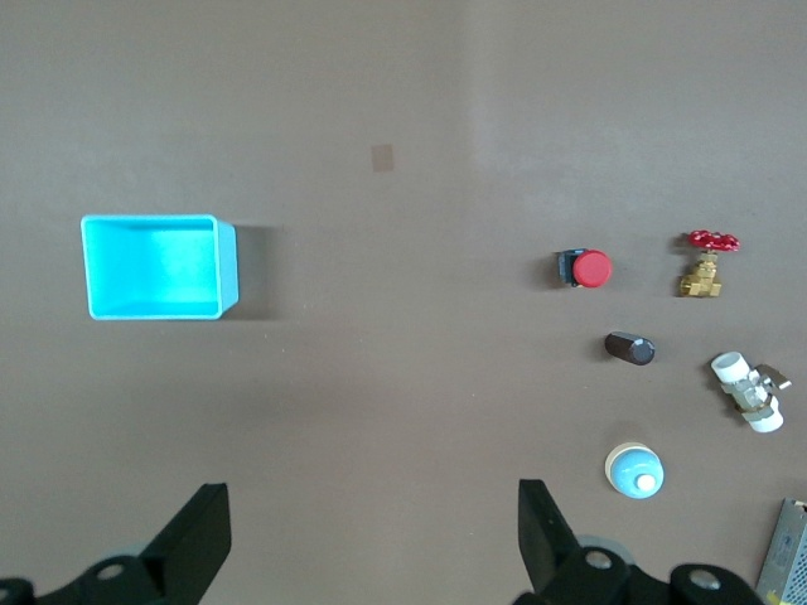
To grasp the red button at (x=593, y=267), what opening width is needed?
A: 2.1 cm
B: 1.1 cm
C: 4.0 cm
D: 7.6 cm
C
